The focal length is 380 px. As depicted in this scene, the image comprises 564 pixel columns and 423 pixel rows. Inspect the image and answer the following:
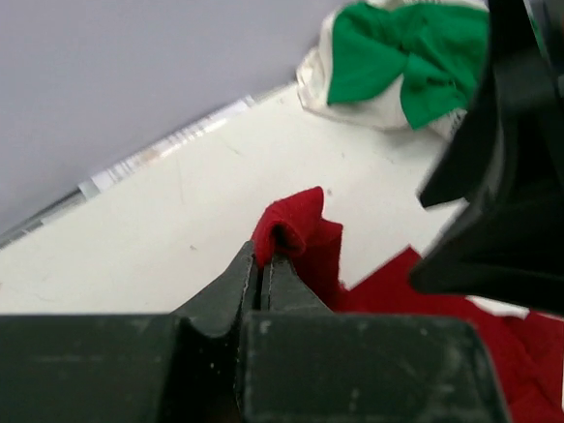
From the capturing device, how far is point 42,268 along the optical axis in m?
0.502

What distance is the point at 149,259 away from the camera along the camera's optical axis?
1.650ft

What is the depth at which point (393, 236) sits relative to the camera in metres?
0.508

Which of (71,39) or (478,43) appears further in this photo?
(478,43)

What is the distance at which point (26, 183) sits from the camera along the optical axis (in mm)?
529

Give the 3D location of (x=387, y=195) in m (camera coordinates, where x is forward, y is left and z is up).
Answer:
(0.543, -0.151, 0.024)

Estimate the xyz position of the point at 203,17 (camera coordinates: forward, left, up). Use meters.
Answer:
(0.529, 0.110, 0.272)

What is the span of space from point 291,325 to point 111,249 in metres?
0.534

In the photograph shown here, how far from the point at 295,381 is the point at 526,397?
46.5cm

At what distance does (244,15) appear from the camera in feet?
1.862

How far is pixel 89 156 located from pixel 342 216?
38.7 centimetres

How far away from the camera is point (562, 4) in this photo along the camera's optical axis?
0.358ft

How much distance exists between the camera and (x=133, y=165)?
60.8 centimetres

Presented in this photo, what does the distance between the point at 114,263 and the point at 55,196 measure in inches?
6.75

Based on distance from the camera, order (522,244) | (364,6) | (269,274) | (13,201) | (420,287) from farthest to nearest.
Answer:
(364,6), (13,201), (420,287), (522,244), (269,274)

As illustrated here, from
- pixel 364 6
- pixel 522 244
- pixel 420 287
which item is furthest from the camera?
pixel 364 6

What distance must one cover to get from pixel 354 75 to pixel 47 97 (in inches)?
16.78

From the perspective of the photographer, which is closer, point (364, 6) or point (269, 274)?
point (269, 274)

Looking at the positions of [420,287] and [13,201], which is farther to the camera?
[13,201]

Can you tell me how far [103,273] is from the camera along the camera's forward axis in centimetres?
49.5

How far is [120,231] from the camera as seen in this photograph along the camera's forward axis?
528 mm

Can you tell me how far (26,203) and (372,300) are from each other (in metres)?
0.507

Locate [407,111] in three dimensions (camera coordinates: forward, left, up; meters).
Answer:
(0.526, -0.175, 0.138)
